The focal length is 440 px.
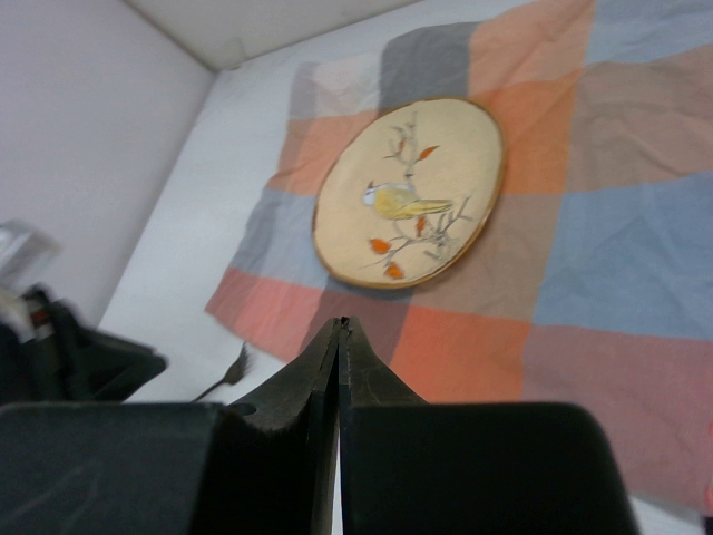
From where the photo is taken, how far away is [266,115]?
0.66 m

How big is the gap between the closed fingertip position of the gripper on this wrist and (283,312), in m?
0.31

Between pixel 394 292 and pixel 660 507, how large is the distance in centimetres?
34.7

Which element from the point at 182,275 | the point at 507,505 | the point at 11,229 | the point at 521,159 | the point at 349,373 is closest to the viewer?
the point at 507,505

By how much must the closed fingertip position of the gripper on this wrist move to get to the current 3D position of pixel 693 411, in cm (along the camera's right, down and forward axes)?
(17.1, 5.1, 6.6)

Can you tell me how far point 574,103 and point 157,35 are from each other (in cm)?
73.4

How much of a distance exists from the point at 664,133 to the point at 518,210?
0.10 m

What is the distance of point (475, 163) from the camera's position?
0.37m

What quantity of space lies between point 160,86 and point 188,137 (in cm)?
10.0

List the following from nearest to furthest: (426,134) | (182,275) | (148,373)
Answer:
1. (148,373)
2. (426,134)
3. (182,275)

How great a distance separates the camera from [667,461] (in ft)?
0.70

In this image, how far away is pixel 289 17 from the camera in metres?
0.64

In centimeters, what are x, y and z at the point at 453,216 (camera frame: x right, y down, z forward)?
(7.9, -4.5, 36.7)

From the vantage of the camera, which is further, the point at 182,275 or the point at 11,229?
the point at 182,275

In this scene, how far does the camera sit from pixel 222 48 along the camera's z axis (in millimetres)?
757

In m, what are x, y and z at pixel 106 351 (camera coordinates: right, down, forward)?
(-0.199, 0.064, 0.344)

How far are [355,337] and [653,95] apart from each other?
0.994ft

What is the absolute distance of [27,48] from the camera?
25.11 inches

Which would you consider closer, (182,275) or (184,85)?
(182,275)

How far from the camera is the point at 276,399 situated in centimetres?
8.1

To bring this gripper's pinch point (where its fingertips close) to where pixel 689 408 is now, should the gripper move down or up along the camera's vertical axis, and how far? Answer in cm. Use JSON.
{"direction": "down", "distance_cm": 4.9}

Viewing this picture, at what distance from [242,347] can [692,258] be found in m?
0.40

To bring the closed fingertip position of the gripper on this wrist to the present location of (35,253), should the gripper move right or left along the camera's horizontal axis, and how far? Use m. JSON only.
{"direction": "left", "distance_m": 0.212}

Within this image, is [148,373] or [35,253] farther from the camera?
[148,373]

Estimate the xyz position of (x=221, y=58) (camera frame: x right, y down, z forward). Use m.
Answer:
(-0.247, -0.382, 0.786)

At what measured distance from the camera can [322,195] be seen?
467 mm

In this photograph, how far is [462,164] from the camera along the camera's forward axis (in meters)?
0.38
